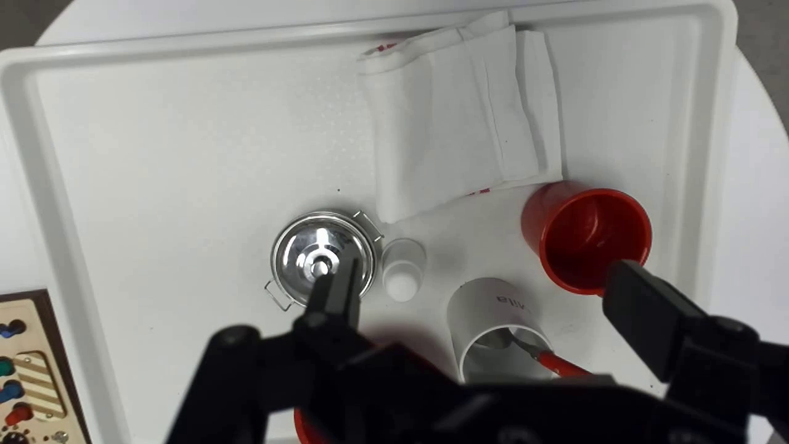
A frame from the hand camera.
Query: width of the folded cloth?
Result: 17.0 centimeters
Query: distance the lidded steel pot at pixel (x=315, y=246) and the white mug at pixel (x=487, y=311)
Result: 16.6 centimeters
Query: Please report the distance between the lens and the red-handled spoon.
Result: 36.7 centimeters
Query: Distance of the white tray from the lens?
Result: 43.5 centimeters
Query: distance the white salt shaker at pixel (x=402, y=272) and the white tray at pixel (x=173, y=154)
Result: 24.8 centimeters
